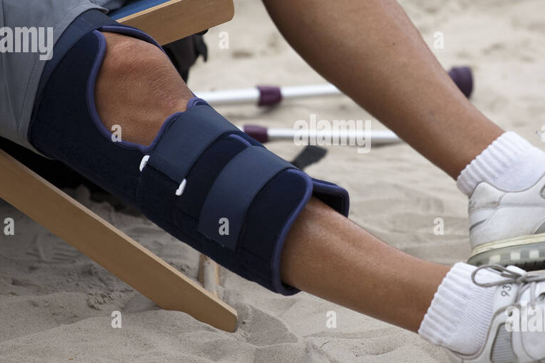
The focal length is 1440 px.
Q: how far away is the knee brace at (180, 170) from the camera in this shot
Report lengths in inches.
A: 53.8 inches
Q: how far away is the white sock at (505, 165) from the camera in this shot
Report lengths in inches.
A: 64.4 inches
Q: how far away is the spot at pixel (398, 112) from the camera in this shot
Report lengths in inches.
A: 65.2 inches
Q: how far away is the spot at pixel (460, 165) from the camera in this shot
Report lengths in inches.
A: 65.0 inches
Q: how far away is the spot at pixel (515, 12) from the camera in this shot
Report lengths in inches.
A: 106.4 inches
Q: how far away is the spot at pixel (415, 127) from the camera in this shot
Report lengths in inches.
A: 65.1 inches
